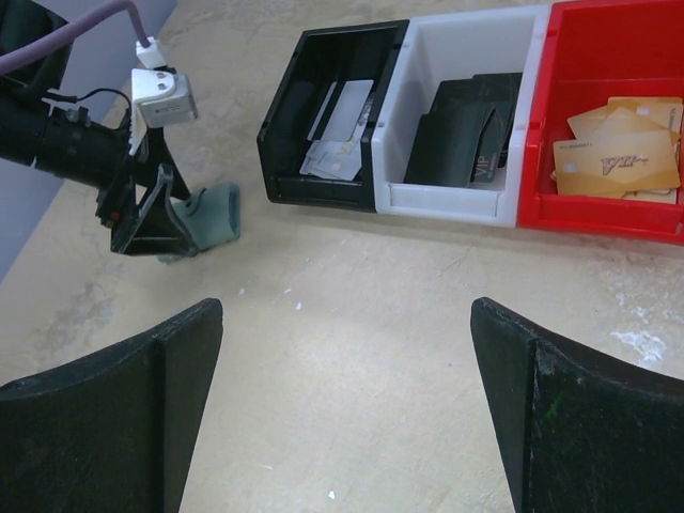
### Sweeping left in the camera image, does the gripper travel away from or toward the tan card at (627, 162)?
Away from.

### Someone who gets it right says the tan card at (627, 162) is on which side of the gripper in the camera view, right or left?
Right.

